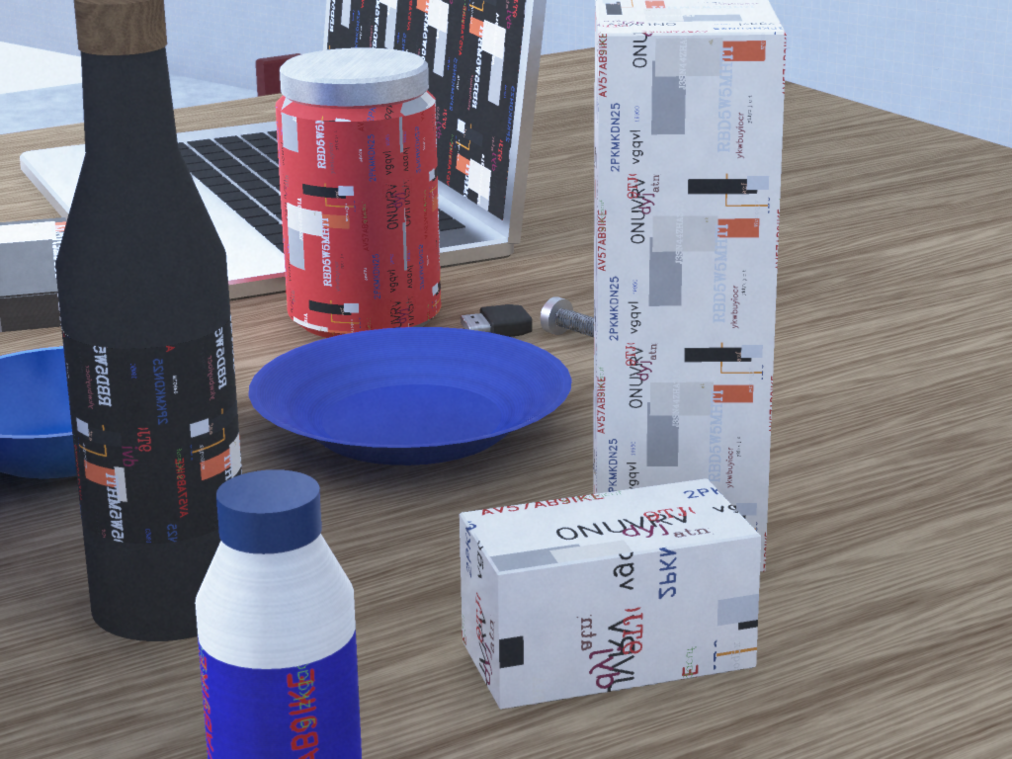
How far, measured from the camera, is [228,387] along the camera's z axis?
2.320ft

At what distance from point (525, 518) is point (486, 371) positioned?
253 mm

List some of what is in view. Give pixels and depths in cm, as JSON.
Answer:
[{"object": "box", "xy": [687, 245], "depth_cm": 71.5}, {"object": "plate", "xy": [410, 392], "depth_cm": 93.2}]

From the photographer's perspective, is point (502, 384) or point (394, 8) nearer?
point (502, 384)

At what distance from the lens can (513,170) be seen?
1116mm

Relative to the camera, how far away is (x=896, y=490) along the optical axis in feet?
2.732

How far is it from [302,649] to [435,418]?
0.340 m

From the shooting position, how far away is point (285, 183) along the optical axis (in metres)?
0.994

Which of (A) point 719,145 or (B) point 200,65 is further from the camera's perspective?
(B) point 200,65

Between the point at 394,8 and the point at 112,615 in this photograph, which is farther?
the point at 394,8

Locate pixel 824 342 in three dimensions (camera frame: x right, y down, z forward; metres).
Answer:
(0.162, -0.019, 0.998)

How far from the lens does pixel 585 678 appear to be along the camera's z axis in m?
0.677

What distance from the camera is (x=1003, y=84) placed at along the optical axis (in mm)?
4027

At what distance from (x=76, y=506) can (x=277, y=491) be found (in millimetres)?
282

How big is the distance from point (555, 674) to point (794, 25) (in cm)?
377.6

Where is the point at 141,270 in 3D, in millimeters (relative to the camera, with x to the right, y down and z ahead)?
(-124, -37, 670)

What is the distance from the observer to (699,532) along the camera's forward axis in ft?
2.228

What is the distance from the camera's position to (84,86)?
2.187 ft
